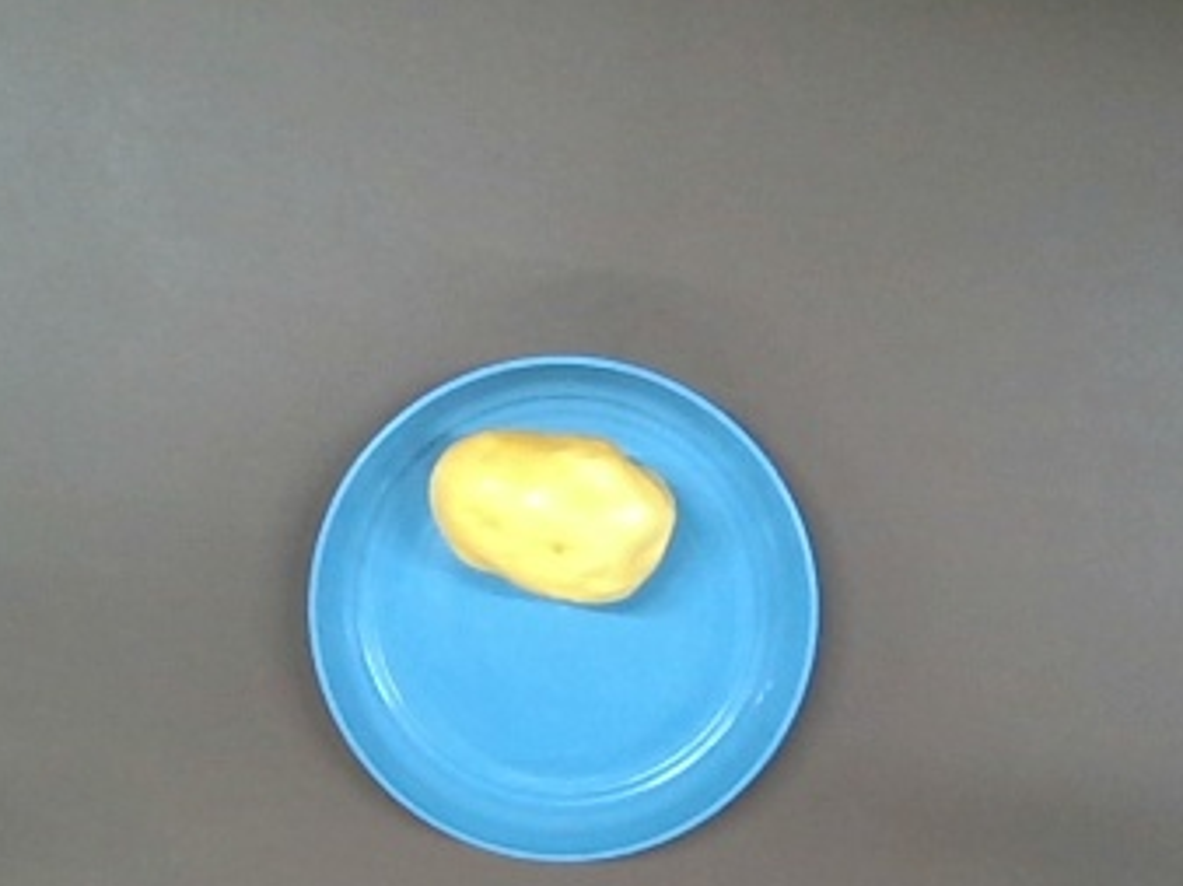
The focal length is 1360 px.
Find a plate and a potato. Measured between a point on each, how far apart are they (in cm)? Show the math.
Plate: at (600, 744), depth: about 54.6 cm
Potato: at (554, 516), depth: about 48.9 cm
Offset across the image: about 8.8 cm
Depth offset = 54.6 - 48.9 = 5.7 cm
Distance = sqrt(offset across the image^2 + depth offset^2) = sqrt(8.8^2 + 5.7^2) = 10.5 cm
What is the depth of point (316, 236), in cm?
53.3
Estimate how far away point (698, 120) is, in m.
0.524
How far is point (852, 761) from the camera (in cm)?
55.6
